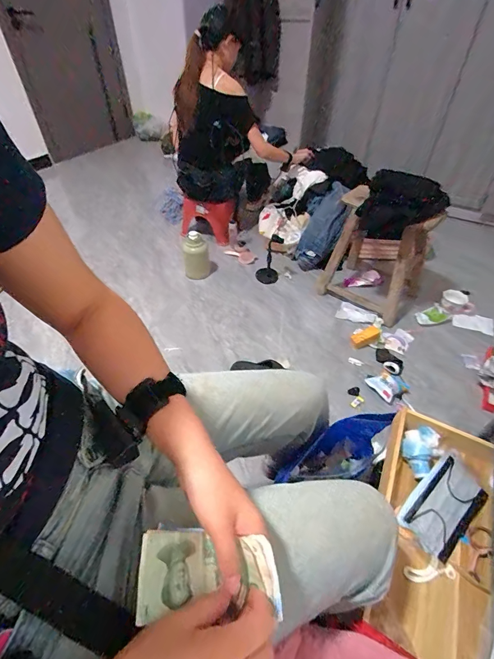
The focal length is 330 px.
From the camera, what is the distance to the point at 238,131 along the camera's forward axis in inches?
56.54

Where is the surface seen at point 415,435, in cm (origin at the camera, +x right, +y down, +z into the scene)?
(34.7, 21.8, 68.0)

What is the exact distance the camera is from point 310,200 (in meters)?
1.648

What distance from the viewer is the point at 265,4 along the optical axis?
200.4 centimetres

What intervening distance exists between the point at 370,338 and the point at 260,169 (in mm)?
1226

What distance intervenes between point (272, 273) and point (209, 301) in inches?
13.89

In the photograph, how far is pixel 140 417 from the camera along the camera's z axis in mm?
353

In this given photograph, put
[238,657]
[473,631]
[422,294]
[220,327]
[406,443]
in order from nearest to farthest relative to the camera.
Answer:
1. [238,657]
2. [473,631]
3. [406,443]
4. [220,327]
5. [422,294]

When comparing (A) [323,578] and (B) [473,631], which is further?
(B) [473,631]

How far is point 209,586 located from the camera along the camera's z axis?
0.307 metres

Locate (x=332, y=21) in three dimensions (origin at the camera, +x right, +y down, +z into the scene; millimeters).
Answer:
(413, -1495, 1600)

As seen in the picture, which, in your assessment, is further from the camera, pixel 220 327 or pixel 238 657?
pixel 220 327

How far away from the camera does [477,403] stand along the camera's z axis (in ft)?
3.634

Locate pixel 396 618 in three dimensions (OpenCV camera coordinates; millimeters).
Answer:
(226, 437, 498)

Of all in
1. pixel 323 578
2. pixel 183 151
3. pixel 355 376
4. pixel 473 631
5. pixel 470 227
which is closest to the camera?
pixel 323 578

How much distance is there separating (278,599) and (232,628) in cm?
6.0

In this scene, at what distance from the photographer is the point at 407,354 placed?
4.256 ft

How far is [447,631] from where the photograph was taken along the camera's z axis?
0.502m

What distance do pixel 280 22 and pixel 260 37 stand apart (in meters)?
0.261

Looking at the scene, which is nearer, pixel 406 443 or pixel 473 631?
pixel 473 631

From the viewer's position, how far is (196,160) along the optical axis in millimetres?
1703

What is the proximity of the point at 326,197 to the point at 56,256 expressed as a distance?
1.475m

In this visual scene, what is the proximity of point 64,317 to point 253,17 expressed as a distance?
2720 mm
